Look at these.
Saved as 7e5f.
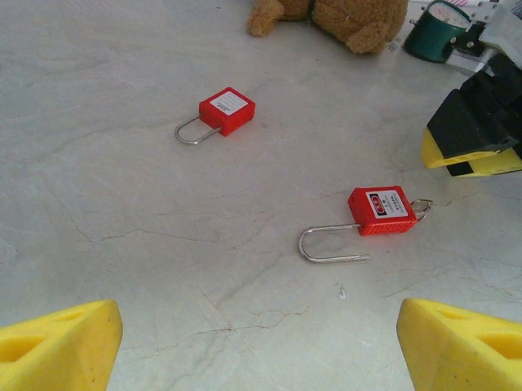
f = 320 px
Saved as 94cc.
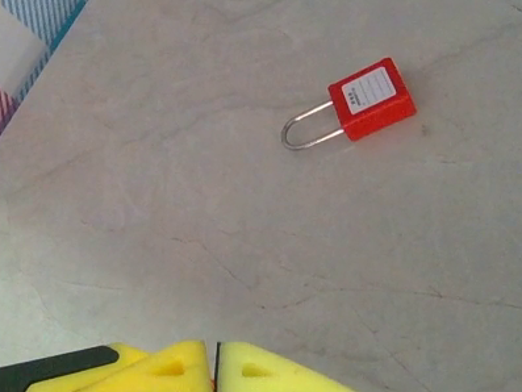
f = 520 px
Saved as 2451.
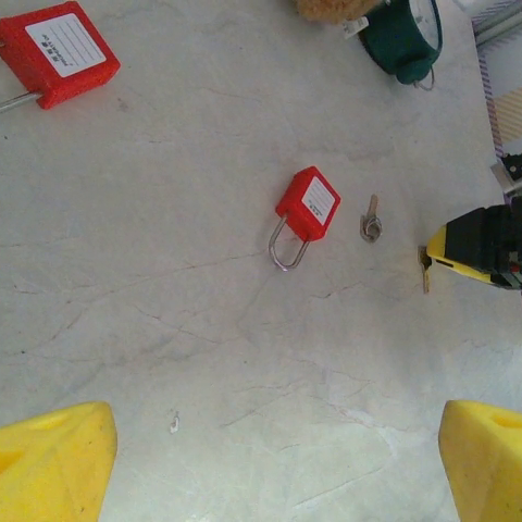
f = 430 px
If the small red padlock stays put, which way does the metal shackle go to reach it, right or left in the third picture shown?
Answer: Right
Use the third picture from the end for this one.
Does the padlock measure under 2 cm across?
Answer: No
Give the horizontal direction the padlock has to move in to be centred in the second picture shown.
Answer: Left
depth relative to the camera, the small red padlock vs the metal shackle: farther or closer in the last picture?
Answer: Farther
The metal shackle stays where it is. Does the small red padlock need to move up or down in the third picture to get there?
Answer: Up
